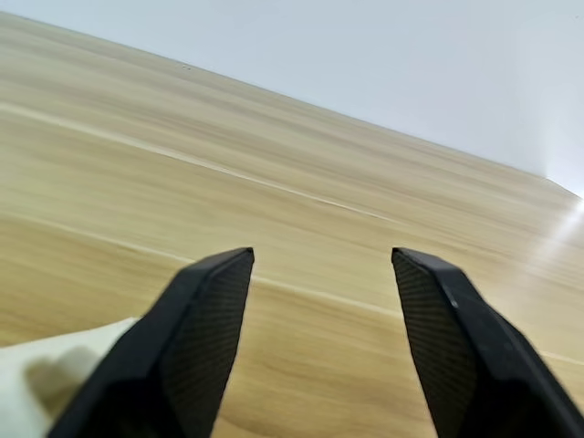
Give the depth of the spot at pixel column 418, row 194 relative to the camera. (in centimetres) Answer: Depth: 33.1cm.
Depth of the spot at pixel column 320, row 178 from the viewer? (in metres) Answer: Estimated at 0.294m.
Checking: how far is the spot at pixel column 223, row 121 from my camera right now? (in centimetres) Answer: Approximately 34.0cm.
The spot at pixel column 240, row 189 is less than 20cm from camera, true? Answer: no
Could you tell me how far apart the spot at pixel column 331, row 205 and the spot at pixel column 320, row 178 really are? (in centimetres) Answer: Looks like 5.2cm.
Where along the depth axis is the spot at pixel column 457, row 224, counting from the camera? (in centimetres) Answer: It's roughly 29.8cm from the lens.
